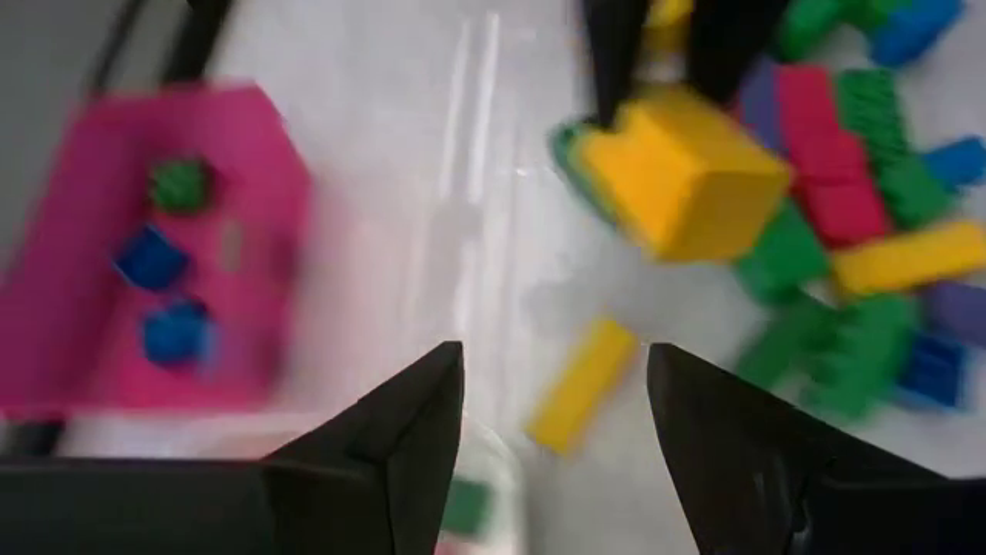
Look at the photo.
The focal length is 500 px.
- To carry something from the yellow block at (596,364) over to the short blue block at (932,378), which direction in the camera image does the arm travel, left or right?
[a] left [b] right
- [b]
- Of the yellow block at (596,364) or the long green block at (798,329), which would a left-moving sweep hit last?
[a] the long green block [b] the yellow block
- [b]
